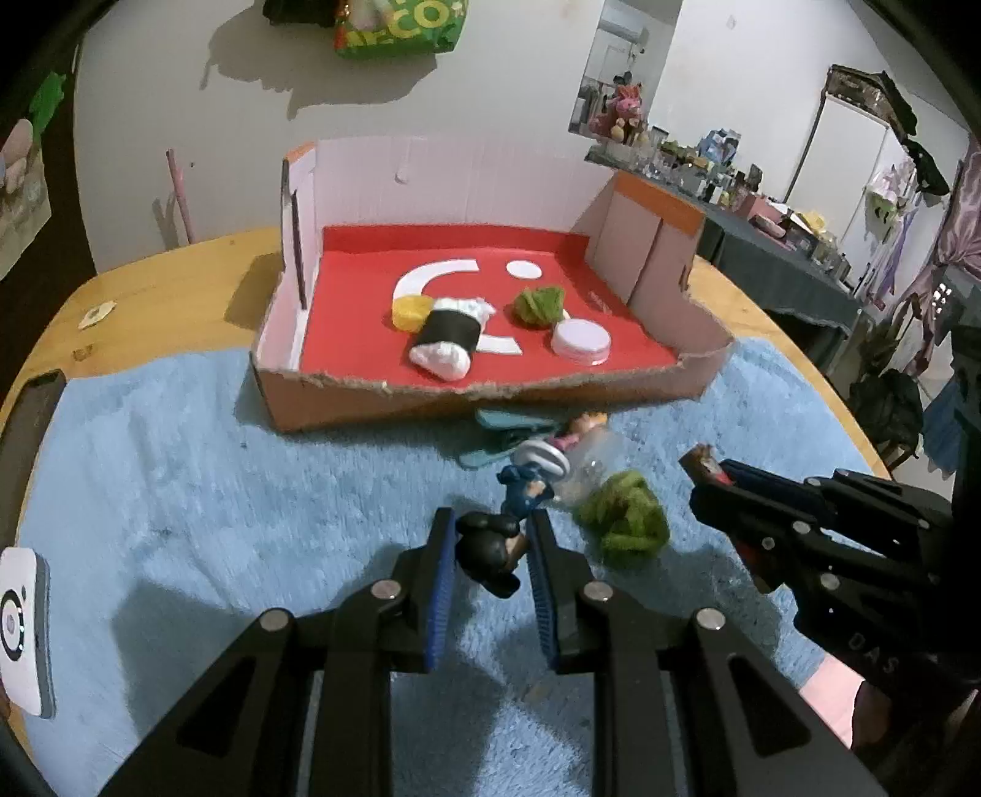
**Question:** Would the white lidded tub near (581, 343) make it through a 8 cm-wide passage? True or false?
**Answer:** True

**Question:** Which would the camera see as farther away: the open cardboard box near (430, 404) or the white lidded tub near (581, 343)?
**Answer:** The white lidded tub

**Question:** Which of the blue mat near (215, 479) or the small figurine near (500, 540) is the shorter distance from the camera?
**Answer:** The small figurine

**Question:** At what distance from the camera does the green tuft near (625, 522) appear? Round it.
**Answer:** 6 in

